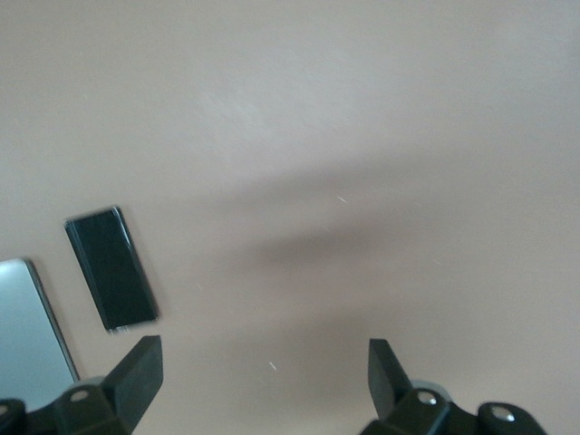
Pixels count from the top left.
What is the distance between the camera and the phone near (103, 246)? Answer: About 44.3 centimeters from the camera.
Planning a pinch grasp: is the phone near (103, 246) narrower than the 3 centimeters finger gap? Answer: No
